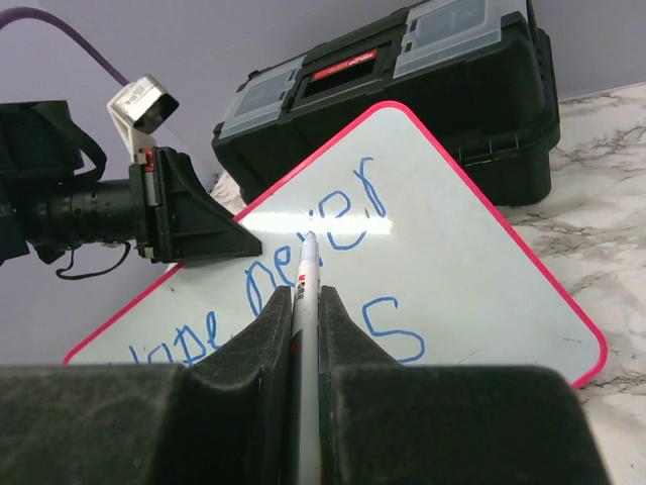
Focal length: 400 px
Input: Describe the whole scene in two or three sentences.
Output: A gripper in the foreground holds a white pen-like marker in front of a whiteboard with a pinkish-red border and blue handwriting on it. On the left, a second black gripper reaches to the edge of the board. A black toolbox with translucent lid compartments sits behind the board on a white marble-patterned surface, against a plain greyish-purple wall.
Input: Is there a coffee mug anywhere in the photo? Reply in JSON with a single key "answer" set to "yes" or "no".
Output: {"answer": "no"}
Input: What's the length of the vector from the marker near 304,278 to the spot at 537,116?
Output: about 343 millimeters
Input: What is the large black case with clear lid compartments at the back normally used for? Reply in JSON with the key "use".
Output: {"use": "storing and carrying tools and small parts"}
